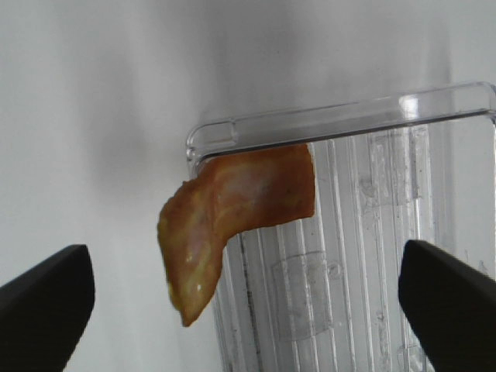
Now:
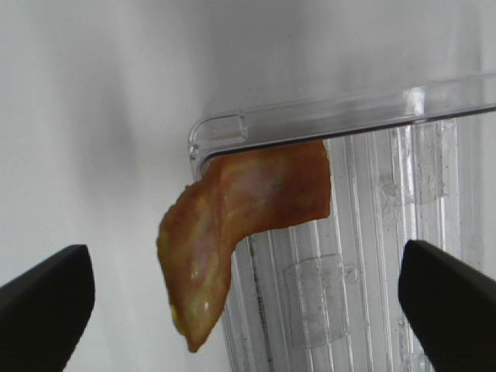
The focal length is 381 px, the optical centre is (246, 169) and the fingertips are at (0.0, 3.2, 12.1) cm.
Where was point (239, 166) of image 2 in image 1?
[231, 168]
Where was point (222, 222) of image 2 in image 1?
[214, 217]
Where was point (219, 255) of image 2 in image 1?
[211, 245]
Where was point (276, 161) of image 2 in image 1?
[265, 165]
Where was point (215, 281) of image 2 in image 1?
[207, 267]
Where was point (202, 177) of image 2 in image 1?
[197, 176]
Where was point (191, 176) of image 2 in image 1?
[188, 175]
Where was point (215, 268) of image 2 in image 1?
[207, 256]
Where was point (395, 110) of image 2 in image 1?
[375, 117]
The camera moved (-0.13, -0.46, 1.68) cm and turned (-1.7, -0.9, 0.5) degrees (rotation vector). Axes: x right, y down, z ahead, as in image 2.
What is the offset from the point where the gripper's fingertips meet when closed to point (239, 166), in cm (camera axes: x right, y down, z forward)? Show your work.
Match in image 1: (231, 168)
Lens distortion: small
With the camera's turn undone = (231, 168) rotated by (1.7, 0.9, -0.5) degrees = (237, 157)
Disparity in y = 157 − 166 = -9 px, too small to triangulate
Estimated depth ≈ 18.0 cm
Right of the camera = (x − centre x) × depth ÷ focal length = (239 − 246) × 18.0 ÷ 381 = -0.3 cm
Down from the camera = (y − centre y) × depth ÷ focal length = (166 − 169) × 18.0 ÷ 381 = -0.1 cm
Offset = (right, down, depth) − fingertips = (-0.3, -0.1, 18.0) − (0.0, 3.2, 12.1) = (-0.3, -3.3, 5.9) cm
Between the fingers? no
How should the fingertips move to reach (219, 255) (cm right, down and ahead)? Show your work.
Match in image 1: (211, 245)
Lens distortion: small
With the camera's turn undone = (211, 245) rotated by (1.7, 0.9, -0.5) degrees = (218, 233)
Disparity in y = 233 − 255 = -22 px
Pixels from centre = 233 − 169 = 64 px
Depth = (focal length × move down − pixels from centre × move ahead) ÷ disparity = (381 × (-0.46) − 64 × 1.68) ÷ (-22) = (-175.26 − 107.52) ÷ (-22) = -282.78 ÷ (-22) = 12.9 cm
Right of the camera = (x − centre x) × depth ÷ focal length = (219 − 246) × 12.9 ÷ 381 = -0.9 cm
Down from the camera = (y − centre y) × depth ÷ focal length = (255 − 169) × 12.9 ÷ 381 = 2.9 cm
Offset = (right, down, depth) − fingertips = (-0.9, 2.9, 12.9) − (0.0, 3.2, 12.1) = (-0.9, -0.3, 0.8) cm
Between the fingers? maybe
